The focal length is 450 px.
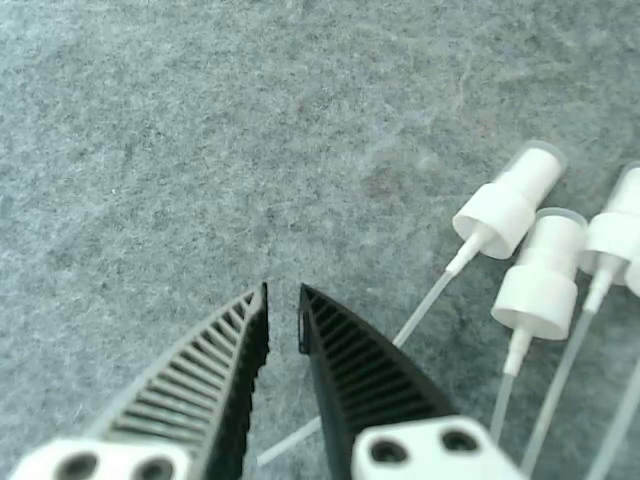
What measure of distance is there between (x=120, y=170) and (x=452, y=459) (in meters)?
0.160

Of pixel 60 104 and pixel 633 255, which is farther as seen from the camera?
pixel 60 104

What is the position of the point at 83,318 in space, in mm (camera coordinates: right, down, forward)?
(-85, 27, 163)

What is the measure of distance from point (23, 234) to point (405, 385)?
0.159 m

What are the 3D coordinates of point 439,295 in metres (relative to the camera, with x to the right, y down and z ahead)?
(0.041, 0.018, 0.155)

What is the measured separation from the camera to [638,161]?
0.162 m

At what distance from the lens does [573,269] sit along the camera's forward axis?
0.138 metres

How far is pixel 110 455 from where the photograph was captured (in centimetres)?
6.9

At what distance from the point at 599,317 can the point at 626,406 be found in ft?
0.092

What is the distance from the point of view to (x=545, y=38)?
0.182 metres

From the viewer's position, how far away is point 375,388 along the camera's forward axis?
91mm

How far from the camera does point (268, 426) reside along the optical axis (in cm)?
14.7

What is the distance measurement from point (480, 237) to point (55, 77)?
0.187m

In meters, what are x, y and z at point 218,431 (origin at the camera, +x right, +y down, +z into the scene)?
(-0.018, 0.033, 0.079)

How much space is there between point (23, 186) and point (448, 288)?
169 millimetres

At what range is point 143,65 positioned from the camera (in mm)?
194

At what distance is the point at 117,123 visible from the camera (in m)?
0.186

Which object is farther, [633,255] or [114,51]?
[114,51]

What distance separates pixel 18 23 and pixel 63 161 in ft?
0.264

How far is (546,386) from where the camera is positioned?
0.144m
